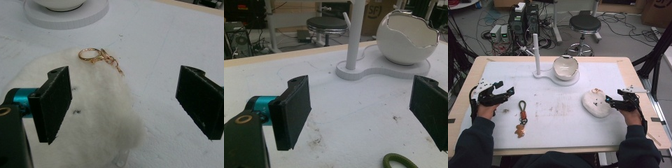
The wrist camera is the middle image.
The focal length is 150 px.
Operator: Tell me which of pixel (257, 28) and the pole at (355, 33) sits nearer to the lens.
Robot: pole at (355, 33)
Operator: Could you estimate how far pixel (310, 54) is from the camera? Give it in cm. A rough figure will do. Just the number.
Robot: 38
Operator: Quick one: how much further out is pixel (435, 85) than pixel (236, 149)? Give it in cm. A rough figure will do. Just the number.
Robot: 4
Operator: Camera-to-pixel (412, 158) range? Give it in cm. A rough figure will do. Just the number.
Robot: 17
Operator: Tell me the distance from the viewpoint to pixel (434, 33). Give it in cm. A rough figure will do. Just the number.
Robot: 33
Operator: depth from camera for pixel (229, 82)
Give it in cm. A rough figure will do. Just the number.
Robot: 27
